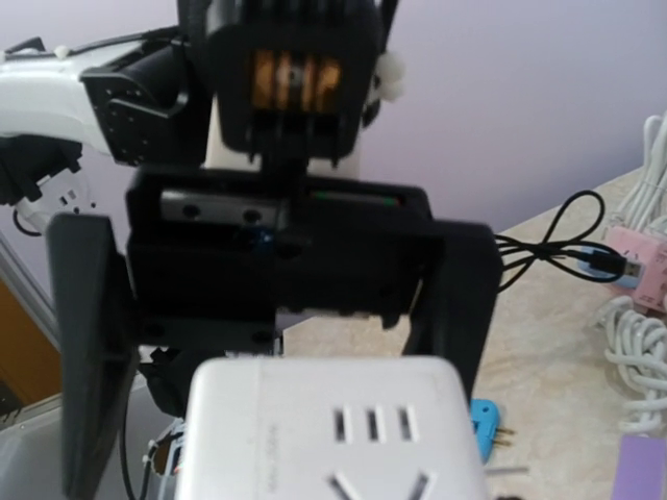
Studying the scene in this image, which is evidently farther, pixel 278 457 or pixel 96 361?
pixel 96 361

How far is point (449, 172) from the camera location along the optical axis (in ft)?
2.33

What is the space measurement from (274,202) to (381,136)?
0.53 metres

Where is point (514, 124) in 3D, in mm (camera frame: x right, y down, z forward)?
(252, -171, 689)

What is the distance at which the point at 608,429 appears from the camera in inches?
15.35

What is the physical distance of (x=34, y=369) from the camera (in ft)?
5.02

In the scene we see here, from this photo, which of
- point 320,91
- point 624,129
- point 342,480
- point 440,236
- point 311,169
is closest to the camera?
point 342,480

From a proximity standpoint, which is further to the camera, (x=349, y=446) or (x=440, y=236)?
(x=440, y=236)

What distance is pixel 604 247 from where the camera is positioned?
15.60 inches

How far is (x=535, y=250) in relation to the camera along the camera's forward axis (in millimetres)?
429

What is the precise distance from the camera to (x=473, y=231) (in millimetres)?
165

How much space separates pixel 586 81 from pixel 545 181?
0.15m

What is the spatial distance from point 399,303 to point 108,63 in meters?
0.21

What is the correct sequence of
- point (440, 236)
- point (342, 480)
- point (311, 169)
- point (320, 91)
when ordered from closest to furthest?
point (342, 480) → point (320, 91) → point (440, 236) → point (311, 169)

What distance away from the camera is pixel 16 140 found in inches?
15.94

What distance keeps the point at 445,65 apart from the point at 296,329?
15.81 inches

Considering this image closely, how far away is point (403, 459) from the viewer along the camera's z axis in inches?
3.64

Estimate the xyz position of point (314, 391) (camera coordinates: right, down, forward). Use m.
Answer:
(-0.003, 0.028, 0.105)

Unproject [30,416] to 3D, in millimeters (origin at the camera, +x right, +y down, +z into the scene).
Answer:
(-522, 291, 838)

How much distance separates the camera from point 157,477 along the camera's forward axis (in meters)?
0.57

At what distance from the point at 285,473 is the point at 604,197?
0.69 meters

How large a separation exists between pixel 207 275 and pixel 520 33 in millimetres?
614

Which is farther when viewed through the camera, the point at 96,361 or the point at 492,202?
the point at 492,202
